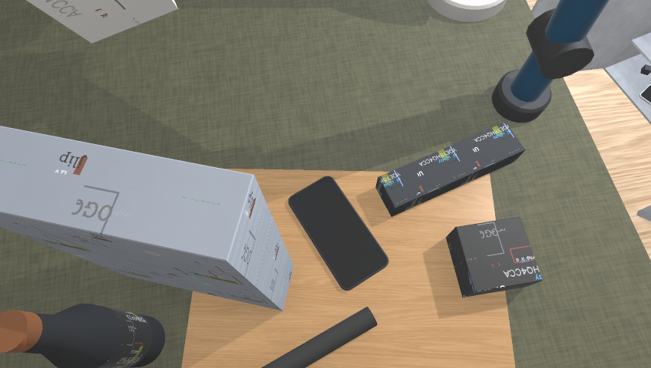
(1) please estimate depth for the box located at (x=492, y=257)
Options: 209 centimeters | 50 centimeters | 102 centimeters
Solution: 50 centimeters
(2) The spot at pixel (x=629, y=181) — depth?
Options: 126 centimeters | 73 centimeters | 371 centimeters | 216 centimeters
Solution: 126 centimeters
(3) How much more distant than the spot at pixel (x=361, y=331) is the spot at pixel (x=149, y=113)?
Options: 15 centimeters | 10 centimeters | 21 centimeters | 30 centimeters
Solution: 15 centimeters
(4) does the phone located at (x=338, y=232) sit closer to the lens than the spot at pixel (x=278, y=232) does
Options: No | Yes
Solution: No
(5) Can you see whether the spot at pixel (x=183, y=260) or the spot at pixel (x=103, y=333) is farther from the camera?
Options: the spot at pixel (x=183, y=260) | the spot at pixel (x=103, y=333)
Solution: the spot at pixel (x=103, y=333)
(6) Let me check the distance from the box located at (x=492, y=257) to the phone located at (x=338, y=232).
Options: 10 centimeters | 40 centimeters | 19 centimeters
Solution: 19 centimeters
(7) Can you tell how far the spot at pixel (x=486, y=286) is from the camera?
Options: 49 centimeters | 27 centimeters
Solution: 49 centimeters
(8) Distance of the spot at pixel (x=361, y=331) relative to the spot at pixel (x=149, y=113)?
Options: 143 centimeters | 80 centimeters | 45 centimeters
Solution: 45 centimeters
